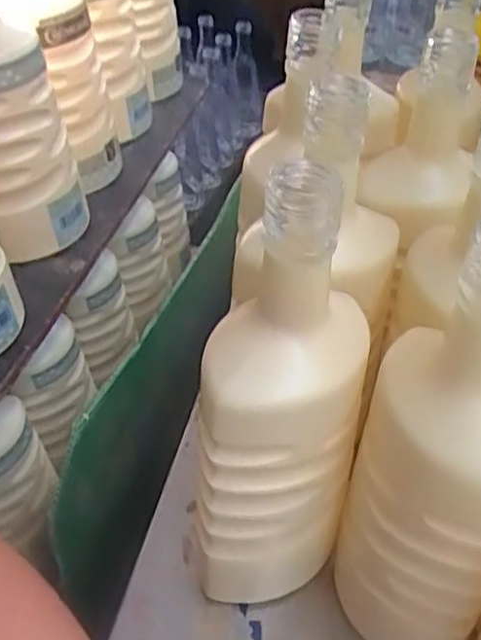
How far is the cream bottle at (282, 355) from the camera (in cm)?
34.5
